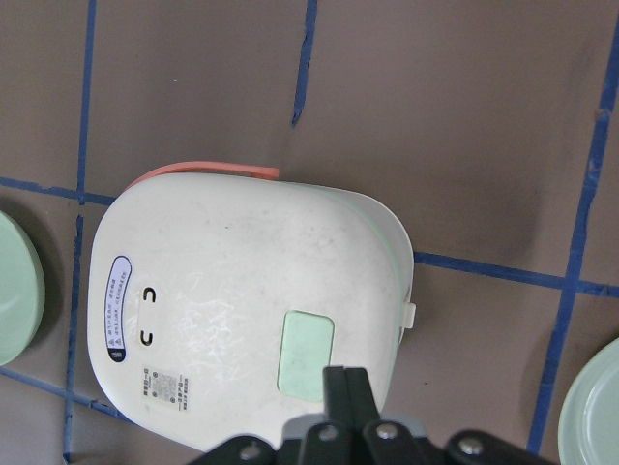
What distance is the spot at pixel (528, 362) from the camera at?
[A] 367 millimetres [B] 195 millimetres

A

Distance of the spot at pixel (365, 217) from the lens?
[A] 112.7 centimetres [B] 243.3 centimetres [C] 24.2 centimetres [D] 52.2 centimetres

C

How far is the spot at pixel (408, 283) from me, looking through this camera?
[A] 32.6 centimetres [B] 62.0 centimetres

A

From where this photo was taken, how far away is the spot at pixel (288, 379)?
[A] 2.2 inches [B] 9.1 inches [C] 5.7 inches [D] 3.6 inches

B

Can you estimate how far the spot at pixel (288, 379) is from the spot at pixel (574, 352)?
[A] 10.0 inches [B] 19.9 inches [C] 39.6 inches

A

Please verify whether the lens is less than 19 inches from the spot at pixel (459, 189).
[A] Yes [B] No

A

